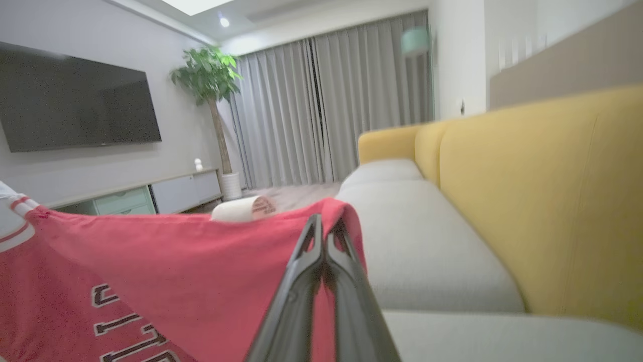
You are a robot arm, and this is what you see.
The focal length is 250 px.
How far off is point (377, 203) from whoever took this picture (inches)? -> 39.7 inches.
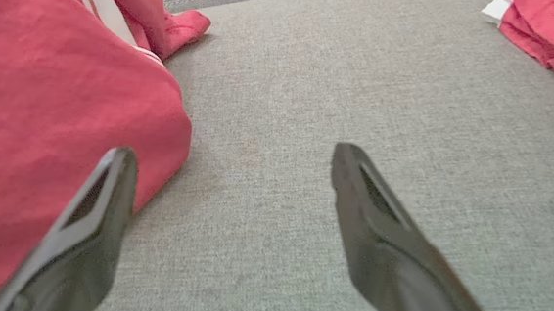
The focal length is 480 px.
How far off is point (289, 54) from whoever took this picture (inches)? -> 12.0 inches.
